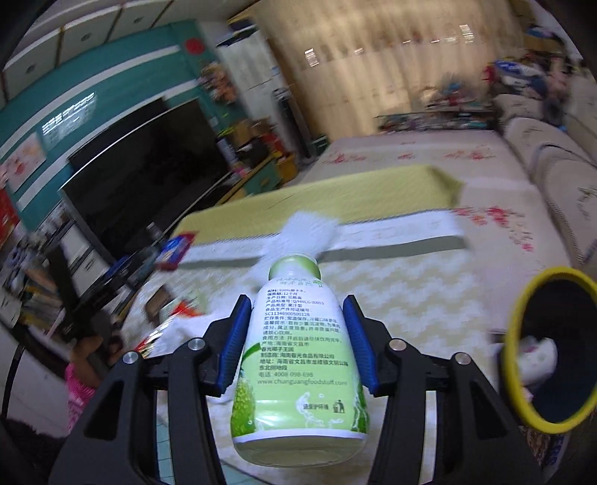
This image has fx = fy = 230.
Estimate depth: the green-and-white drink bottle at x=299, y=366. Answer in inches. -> 3
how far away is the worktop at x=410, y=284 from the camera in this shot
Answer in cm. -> 23
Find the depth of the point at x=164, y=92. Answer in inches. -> 62
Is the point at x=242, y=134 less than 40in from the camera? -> No
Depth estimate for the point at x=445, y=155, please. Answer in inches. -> 53
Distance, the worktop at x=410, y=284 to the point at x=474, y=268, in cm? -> 8
